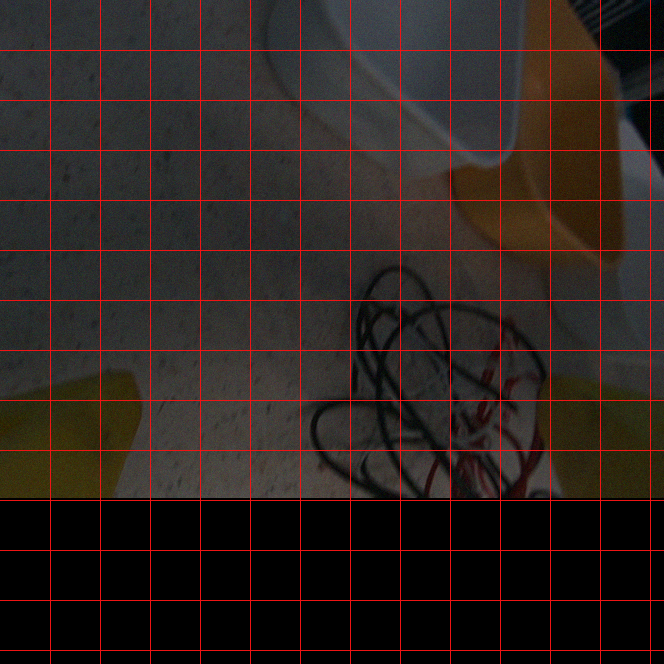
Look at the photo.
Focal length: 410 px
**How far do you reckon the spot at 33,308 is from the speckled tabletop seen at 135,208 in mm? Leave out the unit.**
52

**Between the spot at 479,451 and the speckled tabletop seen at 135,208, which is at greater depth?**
spot at 479,451

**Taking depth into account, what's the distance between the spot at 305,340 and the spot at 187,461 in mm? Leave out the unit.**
74

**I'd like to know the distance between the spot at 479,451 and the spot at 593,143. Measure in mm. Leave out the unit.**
308

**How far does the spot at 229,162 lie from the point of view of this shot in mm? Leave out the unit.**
199

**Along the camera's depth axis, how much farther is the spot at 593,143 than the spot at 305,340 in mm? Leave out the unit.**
176

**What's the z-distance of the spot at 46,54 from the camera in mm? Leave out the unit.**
158

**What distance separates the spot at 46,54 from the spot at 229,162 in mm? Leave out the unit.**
82

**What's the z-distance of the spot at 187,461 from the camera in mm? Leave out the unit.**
162

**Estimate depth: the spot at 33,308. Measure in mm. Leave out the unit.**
141

